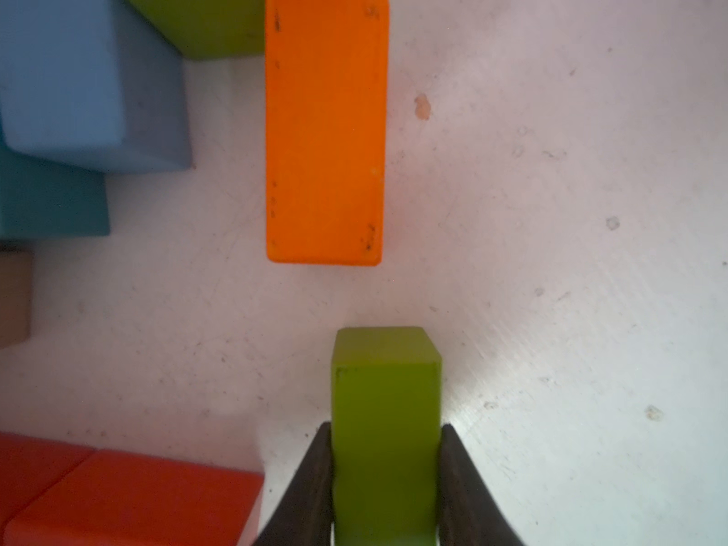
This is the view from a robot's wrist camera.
Input: Looking at this photo, what's the depth of point (x=650, y=236)?
Output: About 0.100 m from the camera.
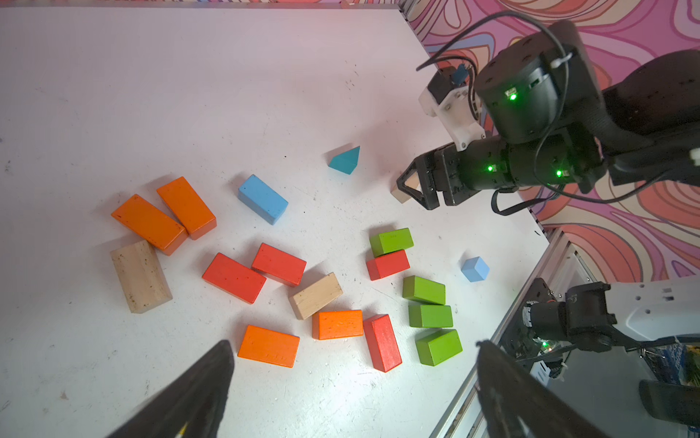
Input: Looking at this photo, what's the depth of point (x=360, y=297)?
Output: About 0.352 m from the camera.
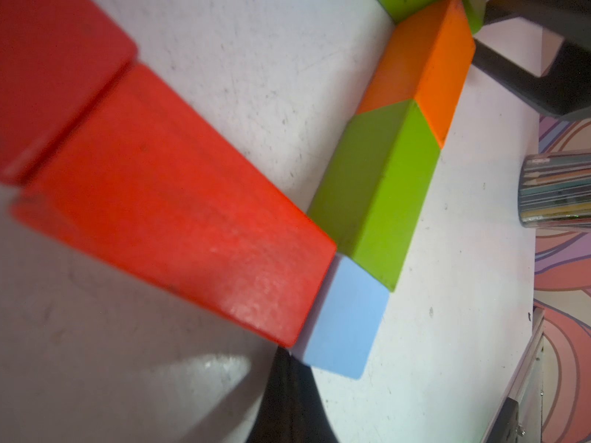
Input: Looking at this photo, what's the depth of point (x=495, y=177)?
Output: About 0.240 m from the camera.
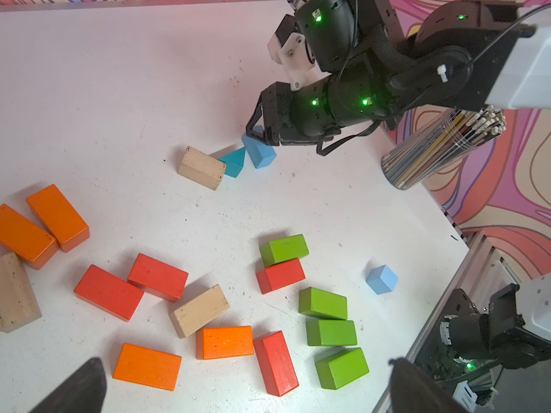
Input: Looking at this photo, what's the depth of point (x=449, y=120)?
Output: About 0.527 m from the camera.
